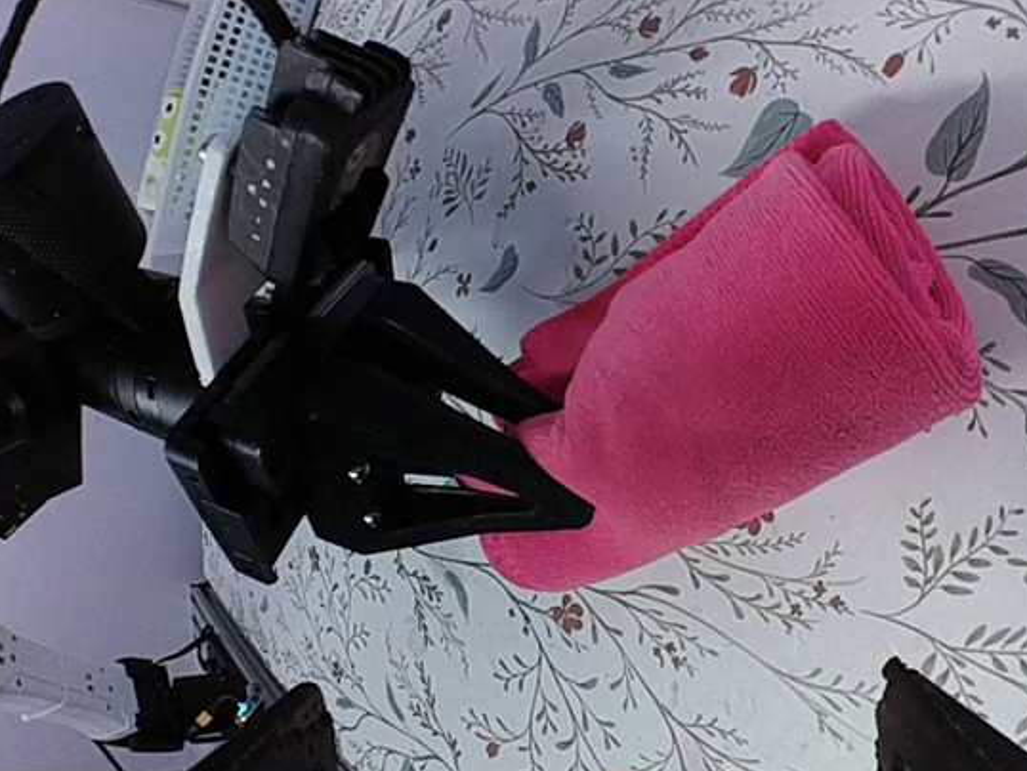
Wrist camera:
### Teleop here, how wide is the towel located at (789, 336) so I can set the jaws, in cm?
I'd estimate 6.7 cm.

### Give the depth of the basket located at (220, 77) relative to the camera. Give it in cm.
About 44.8 cm from the camera.

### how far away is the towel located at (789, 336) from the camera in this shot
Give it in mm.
I'd say 127 mm.

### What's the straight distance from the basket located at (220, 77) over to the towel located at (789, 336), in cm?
They're about 54.6 cm apart.

